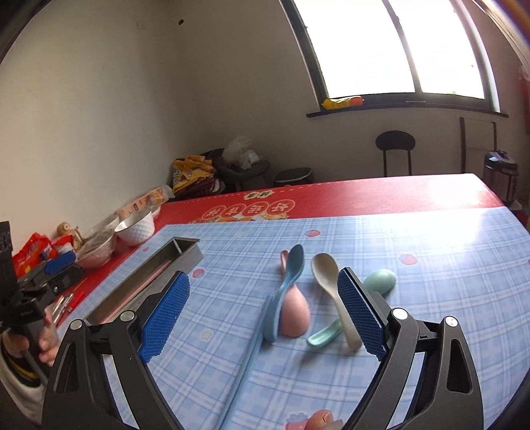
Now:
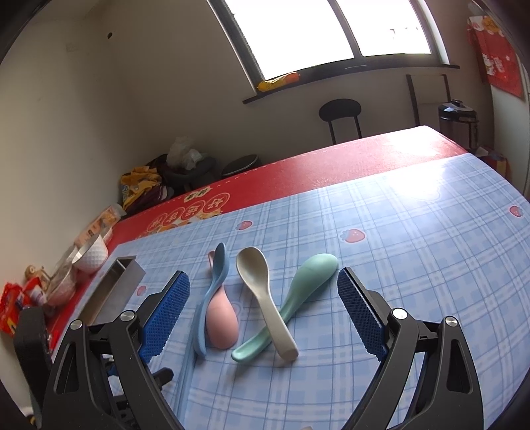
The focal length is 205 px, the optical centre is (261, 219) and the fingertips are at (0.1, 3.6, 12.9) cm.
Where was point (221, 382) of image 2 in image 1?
[287, 366]
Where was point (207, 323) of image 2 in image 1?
[282, 312]
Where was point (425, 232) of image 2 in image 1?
[462, 266]
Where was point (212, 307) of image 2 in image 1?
[287, 298]
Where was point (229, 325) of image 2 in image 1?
[302, 316]
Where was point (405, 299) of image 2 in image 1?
[443, 314]
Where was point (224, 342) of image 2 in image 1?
[295, 330]
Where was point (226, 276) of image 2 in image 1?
[300, 274]
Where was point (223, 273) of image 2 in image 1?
[300, 271]
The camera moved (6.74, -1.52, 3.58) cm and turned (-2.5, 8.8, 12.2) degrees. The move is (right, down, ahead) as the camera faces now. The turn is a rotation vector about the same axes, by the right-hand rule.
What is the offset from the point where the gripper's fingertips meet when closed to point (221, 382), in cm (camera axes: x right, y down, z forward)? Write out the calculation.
In image 1: (287, 366)
Lens distortion: too large to triangulate
Estimated depth ≈ 14.2 cm
Right of the camera ≈ -3.7 cm
Down from the camera ≈ 15.0 cm
From the fingertips = (right, down, depth) − fingertips = (-3.7, 15.0, 14.2) − (0.1, 3.6, 12.9) = (-3.8, 11.4, 1.3) cm
Would the fingertips close on that exact spot? no
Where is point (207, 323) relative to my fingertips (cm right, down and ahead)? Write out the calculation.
In image 1: (282, 312)
Lens distortion: too large to triangulate
Estimated depth ≈ 18.6 cm
Right of the camera ≈ -5.5 cm
Down from the camera ≈ 10.7 cm
From the fingertips = (right, down, depth) − fingertips = (-5.5, 10.7, 18.6) − (0.1, 3.6, 12.9) = (-5.6, 7.1, 5.7) cm
Would the fingertips close on that exact spot? no
